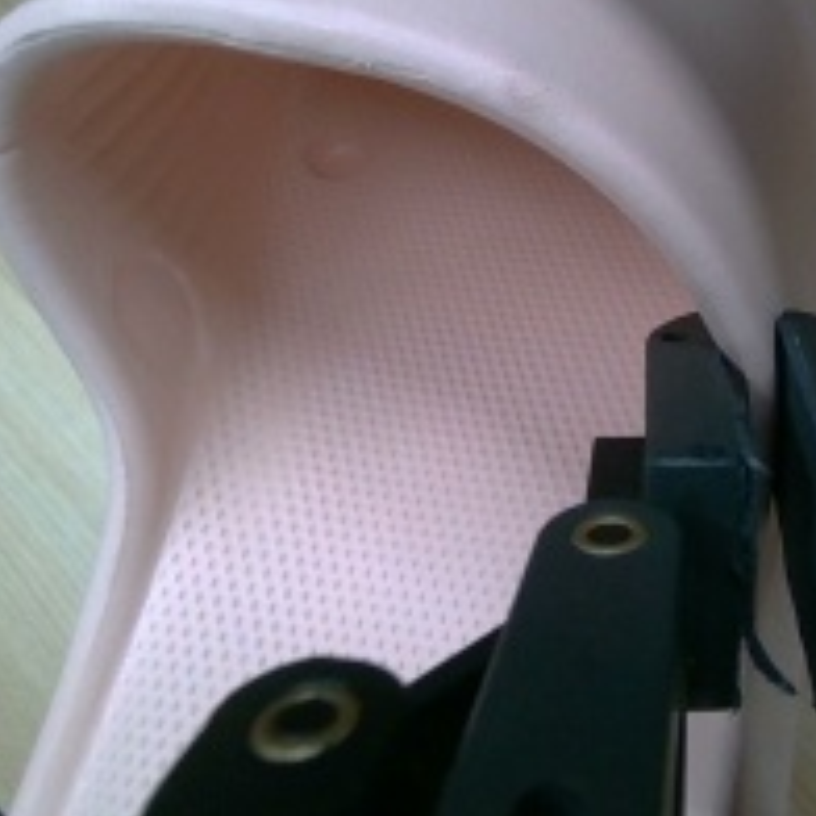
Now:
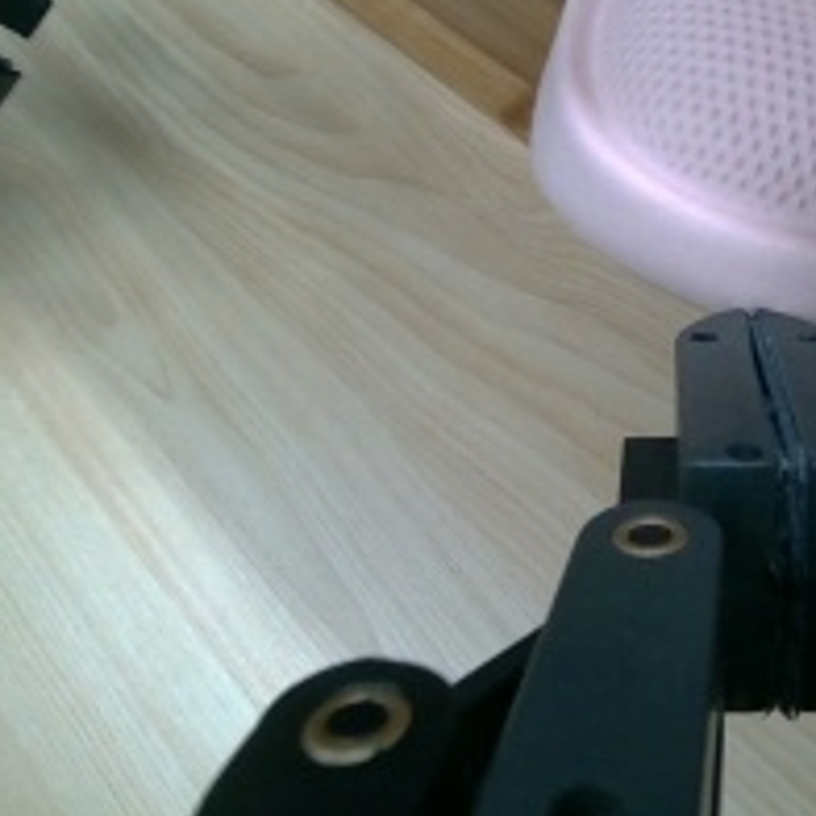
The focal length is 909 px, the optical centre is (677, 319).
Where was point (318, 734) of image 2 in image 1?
on the gripper
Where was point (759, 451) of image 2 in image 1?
on the gripper
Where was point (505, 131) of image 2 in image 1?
out of view
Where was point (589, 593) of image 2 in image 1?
on the gripper
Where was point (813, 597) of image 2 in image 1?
on the gripper
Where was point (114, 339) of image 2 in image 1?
out of view
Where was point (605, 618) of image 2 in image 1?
on the gripper
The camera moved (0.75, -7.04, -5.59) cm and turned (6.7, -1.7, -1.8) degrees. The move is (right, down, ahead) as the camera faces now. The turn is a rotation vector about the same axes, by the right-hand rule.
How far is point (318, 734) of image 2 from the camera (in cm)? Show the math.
In image 1: it moves with the camera, so can't triangulate
Estimated depth ≈ 5.6 cm
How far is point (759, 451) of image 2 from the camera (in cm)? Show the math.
In image 1: it moves with the camera, so can't triangulate
Estimated depth ≈ 8.2 cm
